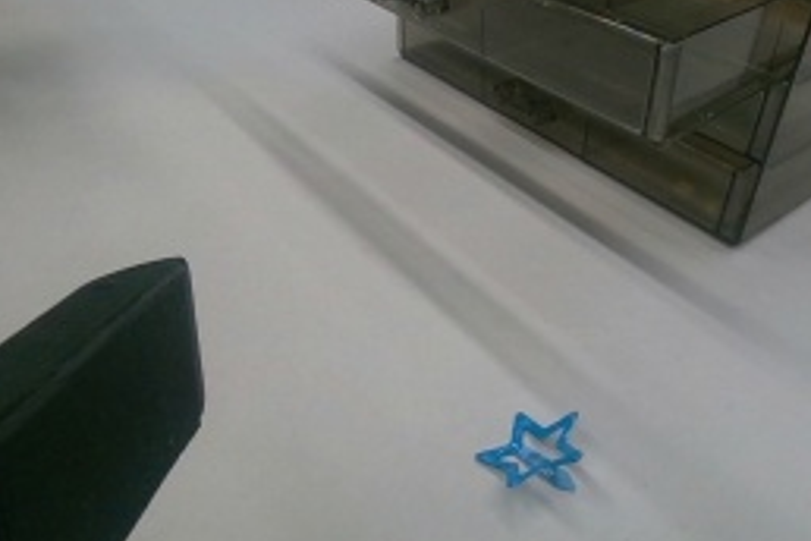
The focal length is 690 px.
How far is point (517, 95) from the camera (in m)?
0.336
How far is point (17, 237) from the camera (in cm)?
26.8
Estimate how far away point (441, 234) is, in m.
0.272
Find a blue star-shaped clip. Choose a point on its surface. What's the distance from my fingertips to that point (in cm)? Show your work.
Where the fingertips would meet: at (508, 275), depth: about 11.2 cm
Blue star-shaped clip: at (523, 463), depth: about 19.0 cm
Forward = object depth - fingertip depth = 19.0 - 11.2 = 7.8 cm
Right of the fingertips: about 1.0 cm
Down from the fingertips: about 5.7 cm
Distance = sqrt(forward^2 + right^2 + down^2) = sqrt(7.8^2 + 1.0^2 + 5.7^2) = 9.7 cm
